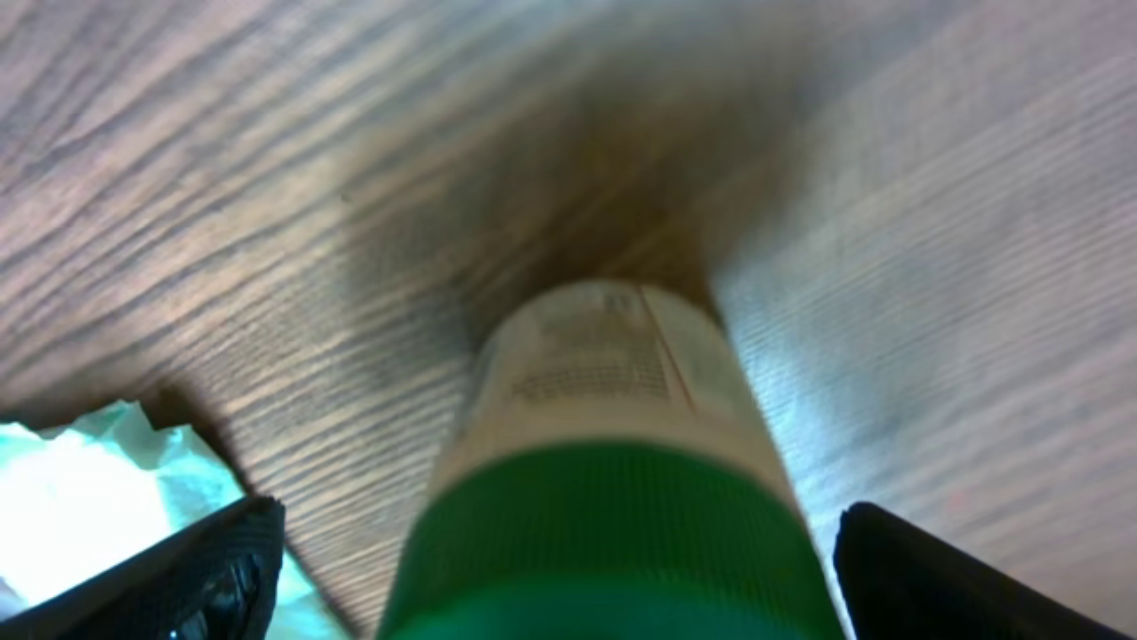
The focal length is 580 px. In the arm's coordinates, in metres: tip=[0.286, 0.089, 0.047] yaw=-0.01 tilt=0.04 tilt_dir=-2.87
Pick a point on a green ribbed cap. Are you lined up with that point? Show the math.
Green ribbed cap: at (610, 541)
Spot straight below the gripper: (572, 362)
Offset right in the image ≈ 0.007 m
Offset up in the image ≈ 0.023 m (measured parallel to the ground, though from here the point appears below the landing spot)
Image right, in the arm's axes = (cos(yaw), sin(yaw)) = (cos(-0.01), sin(-0.01)) = (1.000, -0.010)
Image up, in the arm's axes = (-sin(yaw), cos(yaw)) = (0.010, 1.000)
Move = offset right × image right + offset up × image up = 0.007 × (1.000, -0.010) + 0.023 × (0.010, 1.000) = (0.007, 0.023) m
Goal = tip + move = (0.286, 0.089) + (0.007, 0.023) = (0.293, 0.112) m
Distance to move = √(0.007² + 0.023²) = 0.024 m
Lined up (within 0.02 m)? 0.024 ≥ 0.02, so no
